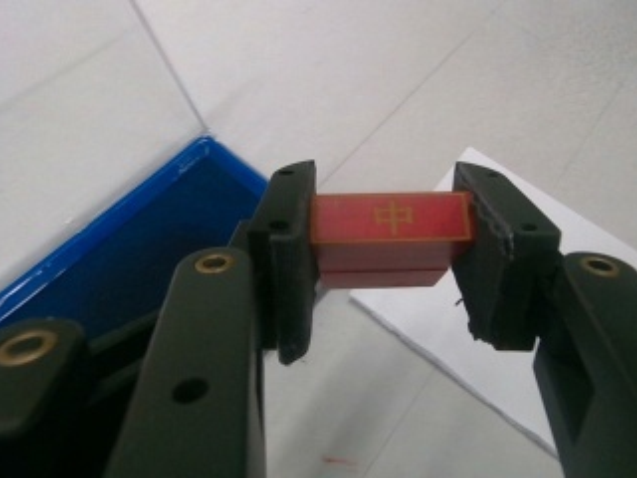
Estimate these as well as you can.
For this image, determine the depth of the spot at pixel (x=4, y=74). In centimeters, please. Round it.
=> 24 centimeters
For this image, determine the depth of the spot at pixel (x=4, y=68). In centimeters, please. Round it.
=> 24 centimeters
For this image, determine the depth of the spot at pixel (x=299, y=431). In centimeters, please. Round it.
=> 16 centimeters
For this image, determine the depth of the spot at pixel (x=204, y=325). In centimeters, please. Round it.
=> 6 centimeters
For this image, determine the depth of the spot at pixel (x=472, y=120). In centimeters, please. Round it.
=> 23 centimeters
